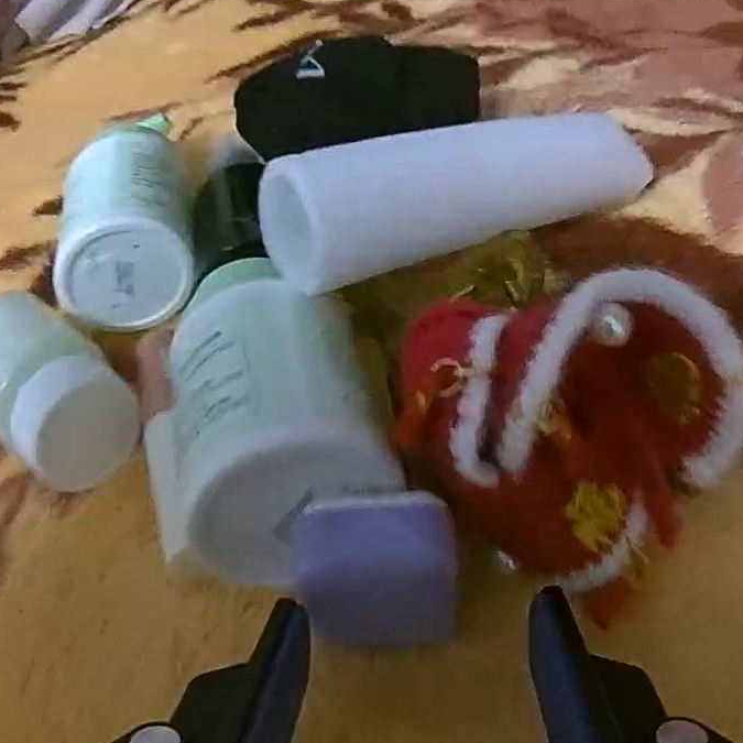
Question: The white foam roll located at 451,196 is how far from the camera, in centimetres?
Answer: 15.0 centimetres

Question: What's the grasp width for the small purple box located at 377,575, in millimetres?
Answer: 32 millimetres

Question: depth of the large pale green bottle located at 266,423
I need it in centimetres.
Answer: 12.5 centimetres

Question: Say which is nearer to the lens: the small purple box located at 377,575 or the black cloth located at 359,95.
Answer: the small purple box

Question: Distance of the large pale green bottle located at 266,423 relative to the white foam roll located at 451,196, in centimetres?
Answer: 7.0 centimetres

